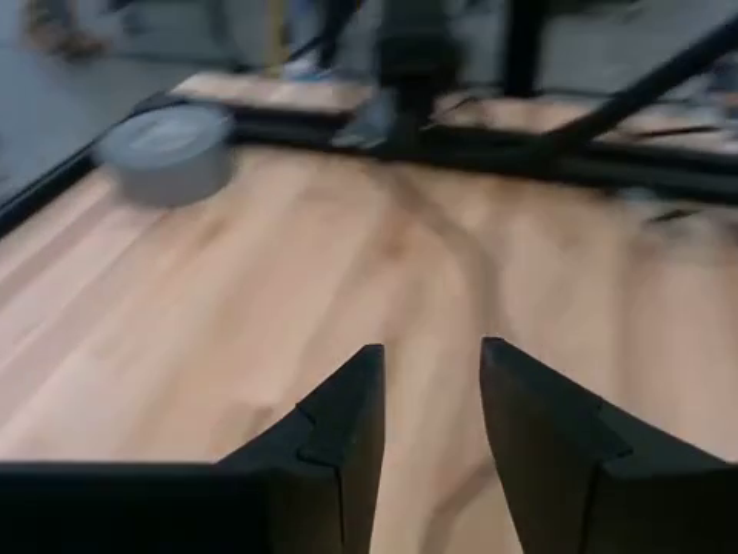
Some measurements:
the point at <317, 450> depth (from camera) (cm): 6.1
the point at <117, 433> camera distance (cm): 33.9
depth reading for the point at <42, 383> (cm): 37.4
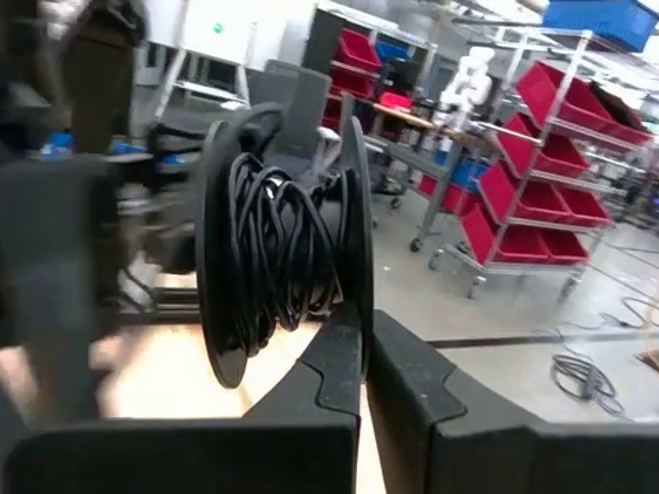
the point at <593, 34> depth (from camera) (cm): 253.3
the point at <463, 353> camera distance (cm): 234.2
depth reading for the point at <390, 450> (cm): 7.8
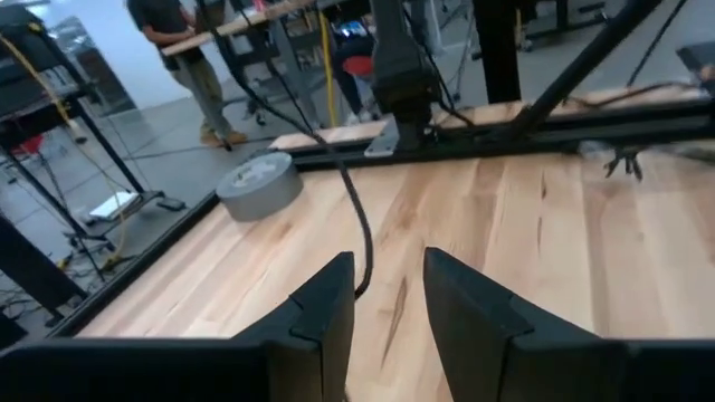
the point at <188, 41> depth (from camera) (cm): 277.8
the point at <249, 303> camera distance (cm): 41.5
depth reading for the point at <505, 114> (cm): 59.4
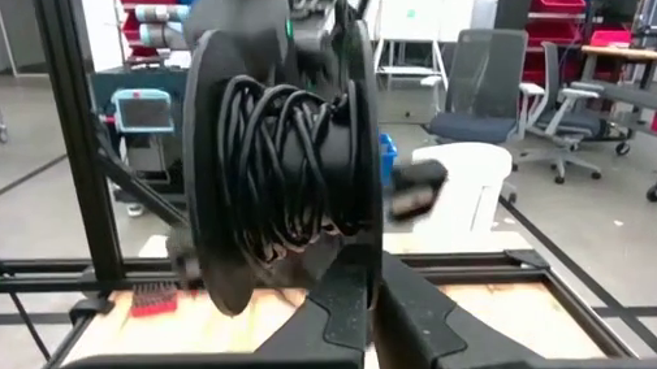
the point at <550, 182> depth (from camera) (cm): 322.4
the point at <113, 138> camera distance (cm): 241.9
depth reading for the point at <256, 173> (cm): 10.9
